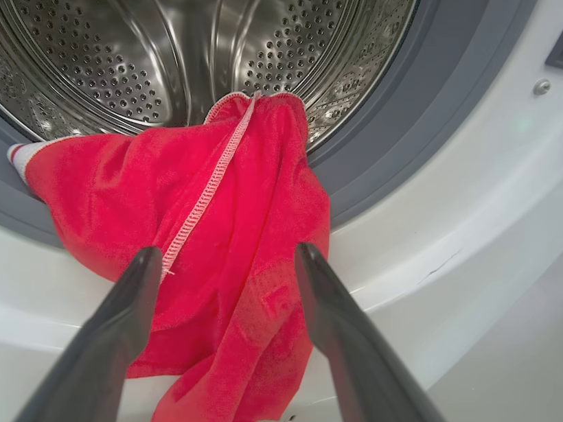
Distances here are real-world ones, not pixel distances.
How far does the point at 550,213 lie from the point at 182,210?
0.229 m

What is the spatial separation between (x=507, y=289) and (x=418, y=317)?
0.203 feet

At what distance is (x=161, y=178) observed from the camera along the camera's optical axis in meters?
0.199

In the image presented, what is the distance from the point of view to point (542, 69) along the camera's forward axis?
191 millimetres

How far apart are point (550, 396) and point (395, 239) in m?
0.618

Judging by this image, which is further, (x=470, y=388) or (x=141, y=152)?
(x=470, y=388)

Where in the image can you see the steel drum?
(143,25)

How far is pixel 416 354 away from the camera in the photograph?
29.5 centimetres

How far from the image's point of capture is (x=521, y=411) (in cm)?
56.7

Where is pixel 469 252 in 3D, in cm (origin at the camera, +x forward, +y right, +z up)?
(24.6, 13.0, -2.9)

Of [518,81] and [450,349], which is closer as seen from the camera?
[518,81]

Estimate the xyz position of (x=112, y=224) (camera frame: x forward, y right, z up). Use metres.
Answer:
(0.202, -0.107, -0.008)

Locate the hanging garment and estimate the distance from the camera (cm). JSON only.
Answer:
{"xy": [211, 230], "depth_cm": 19.7}

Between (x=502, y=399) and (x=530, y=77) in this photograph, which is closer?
(x=530, y=77)

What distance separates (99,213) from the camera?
0.654 ft

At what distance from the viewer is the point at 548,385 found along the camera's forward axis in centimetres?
62.6

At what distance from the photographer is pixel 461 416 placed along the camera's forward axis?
52.7cm

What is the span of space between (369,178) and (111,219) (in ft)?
0.573

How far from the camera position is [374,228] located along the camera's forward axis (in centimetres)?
23.9
